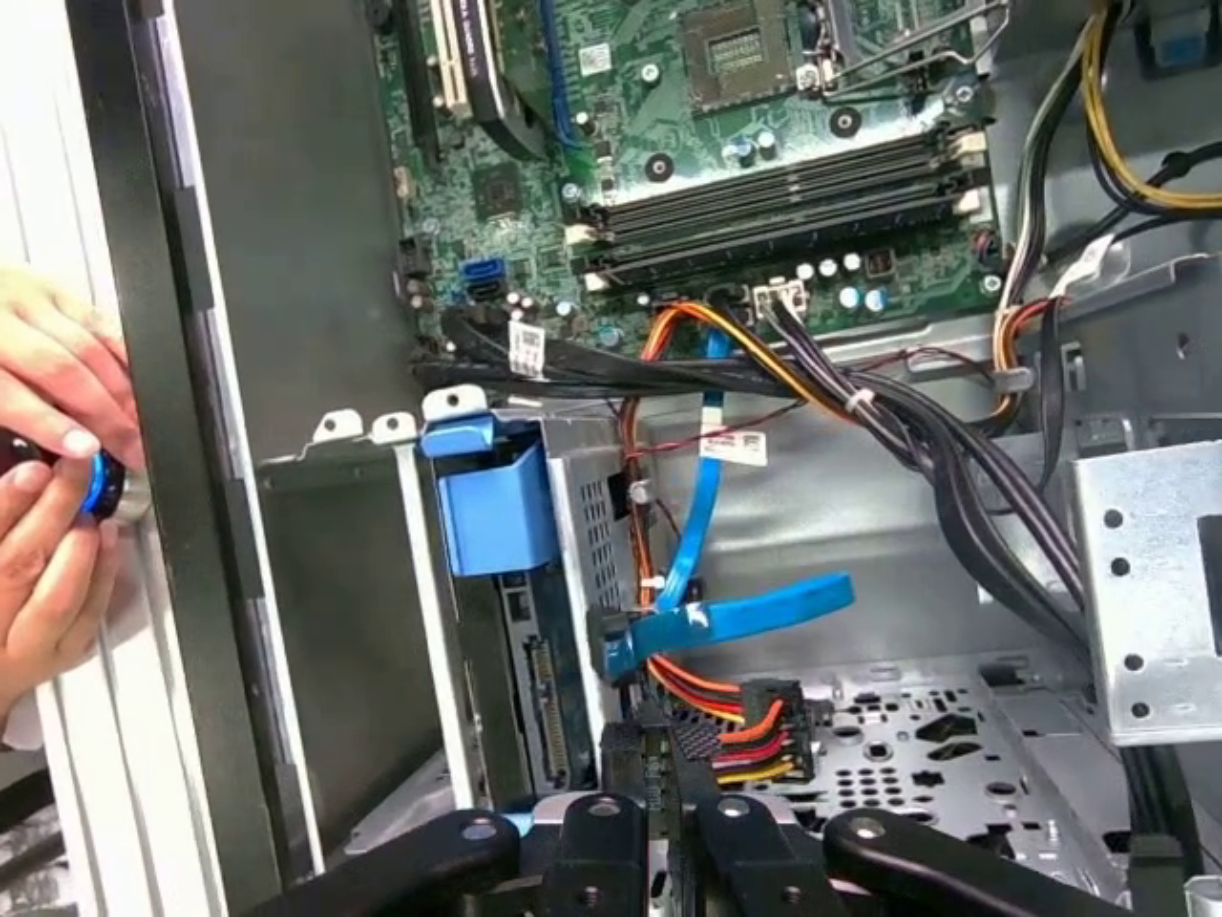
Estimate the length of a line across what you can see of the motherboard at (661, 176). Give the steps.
Actual span ≈ 24.4 cm
Edges: (394, 176), (988, 176)
Apparent span = 988 - 394 = 594 px
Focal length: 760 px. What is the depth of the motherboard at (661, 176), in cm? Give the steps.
Distance = focal length * actual span / apparent span = 760 * 24.4 / 594 = 31.2 cm
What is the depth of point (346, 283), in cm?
28.4
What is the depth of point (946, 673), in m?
0.316
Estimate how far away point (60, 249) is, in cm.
41.7
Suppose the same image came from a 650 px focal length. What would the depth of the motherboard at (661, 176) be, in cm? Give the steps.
Distance = focal length * actual span / apparent span = 650 * 24.4 / 594 = 26.7 cm
